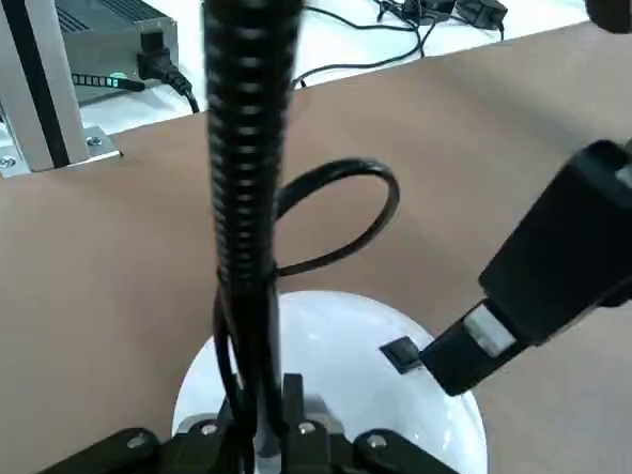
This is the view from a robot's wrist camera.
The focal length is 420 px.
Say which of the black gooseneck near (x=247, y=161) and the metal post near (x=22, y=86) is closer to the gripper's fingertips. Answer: black gooseneck
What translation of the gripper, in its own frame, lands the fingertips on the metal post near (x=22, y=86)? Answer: left by 14.7 cm, up by 14.1 cm and forward by 9.6 cm
